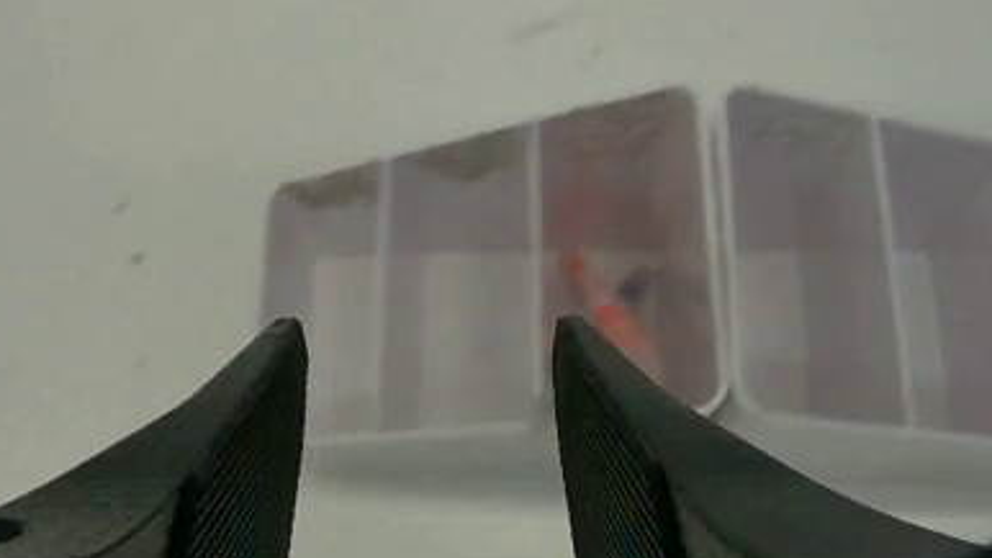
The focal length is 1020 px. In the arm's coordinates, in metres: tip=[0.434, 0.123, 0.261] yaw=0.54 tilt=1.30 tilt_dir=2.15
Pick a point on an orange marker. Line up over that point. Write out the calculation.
Orange marker: pixel (607, 299)
Spot straight below the gripper: (534, 522)
Error right in the picture ≈ 0.030 m
Error up in the picture ≈ 0.048 m
Picture right, in the arm's axes = (cos(yaw), sin(yaw)) = (cos(0.54), sin(0.54)) = (0.858, 0.514)
Picture up, in the arm's axes = (-sin(yaw), cos(yaw)) = (-0.514, 0.858)
Move = error right · picture right + error up · picture up = 0.030 · (0.858, 0.514) + 0.048 · (-0.514, 0.858) = (0.001, 0.057) m
Goal = tip + move = (0.434, 0.123) + (0.001, 0.057) = (0.435, 0.180) m
Length of the move = √(0.001² + 0.057²) = 0.057 m
Lined up before the move (within 0.02 m)? 0.057 ≥ 0.02, so no
